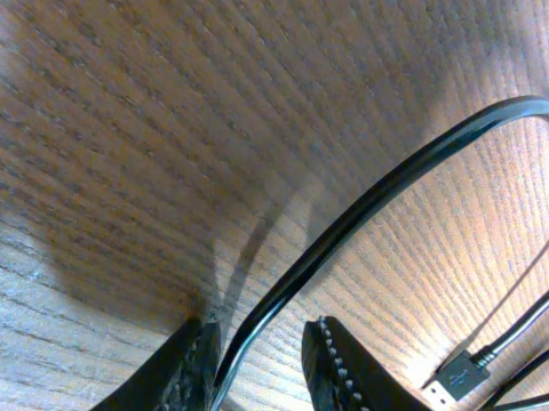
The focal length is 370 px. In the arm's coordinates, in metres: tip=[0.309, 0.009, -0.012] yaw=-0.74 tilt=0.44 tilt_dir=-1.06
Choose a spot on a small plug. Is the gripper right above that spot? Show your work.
Small plug: pixel (459, 377)
Where the gripper would land: (250, 330)
Error right in the picture ≈ 0.115 m
Error up in the picture ≈ -0.096 m
Picture right, in the arm's axes = (cos(yaw), sin(yaw)) = (cos(-0.74), sin(-0.74)) = (0.738, -0.674)
Picture up, in the arm's axes = (-sin(yaw), cos(yaw)) = (0.674, 0.738)
Move = error right × picture right + error up × picture up = 0.115 × (0.738, -0.674) + (-0.096) × (0.674, 0.738) = (0.020, -0.148) m
New position = tip + move = (0.309, 0.009) + (0.020, -0.148) = (0.329, -0.139) m
Length of the move = √(0.020² + (-0.148)²) = 0.149 m
Lined up (within 0.02 m)? 0.149 ≥ 0.02, so no
